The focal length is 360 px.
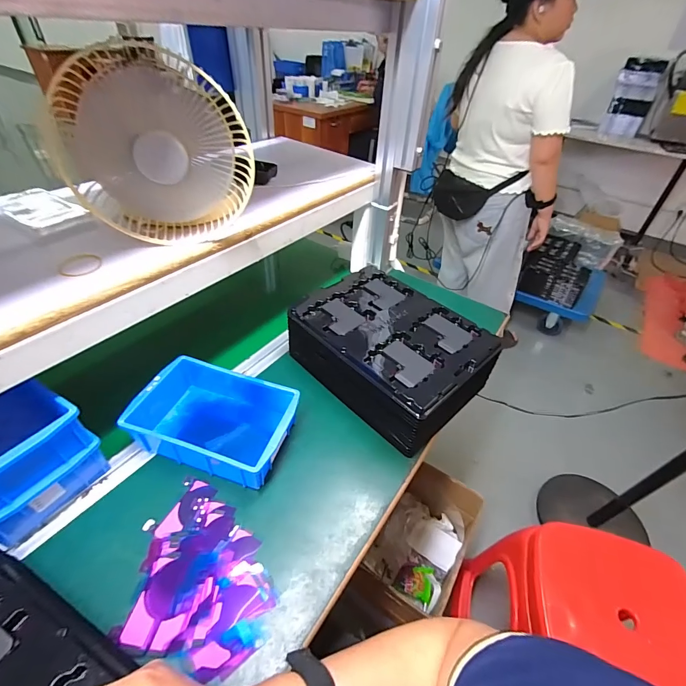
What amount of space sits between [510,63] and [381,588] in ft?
4.788

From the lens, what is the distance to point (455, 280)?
1614mm

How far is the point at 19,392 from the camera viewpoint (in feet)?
1.392

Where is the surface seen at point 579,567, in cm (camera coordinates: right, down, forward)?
(43.6, 41.4, 64.1)

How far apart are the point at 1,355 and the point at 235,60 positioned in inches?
29.52

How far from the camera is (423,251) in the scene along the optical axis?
1667mm

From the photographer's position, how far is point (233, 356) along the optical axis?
2.109 feet

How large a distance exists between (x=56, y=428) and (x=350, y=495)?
341 mm

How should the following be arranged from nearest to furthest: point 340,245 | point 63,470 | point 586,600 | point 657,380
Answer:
point 63,470 < point 586,600 < point 340,245 < point 657,380

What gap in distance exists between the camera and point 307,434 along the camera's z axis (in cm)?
52.5

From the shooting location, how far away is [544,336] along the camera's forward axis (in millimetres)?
1861

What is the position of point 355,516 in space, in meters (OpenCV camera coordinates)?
(0.016, 0.221, 0.449)

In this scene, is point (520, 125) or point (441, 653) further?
point (520, 125)

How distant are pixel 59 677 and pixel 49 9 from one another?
0.498 m

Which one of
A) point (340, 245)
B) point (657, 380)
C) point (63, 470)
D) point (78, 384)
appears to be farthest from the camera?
point (657, 380)

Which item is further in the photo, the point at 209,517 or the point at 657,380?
the point at 657,380

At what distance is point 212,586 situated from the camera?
1.224ft

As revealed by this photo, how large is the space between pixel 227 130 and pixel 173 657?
1.823 ft

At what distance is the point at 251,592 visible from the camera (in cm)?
37.6

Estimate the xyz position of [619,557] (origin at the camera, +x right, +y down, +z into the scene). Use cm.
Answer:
(51.6, 40.0, 64.7)

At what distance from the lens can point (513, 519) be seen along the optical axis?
1300 mm

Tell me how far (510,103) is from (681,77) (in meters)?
1.673

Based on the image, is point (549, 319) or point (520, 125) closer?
point (520, 125)
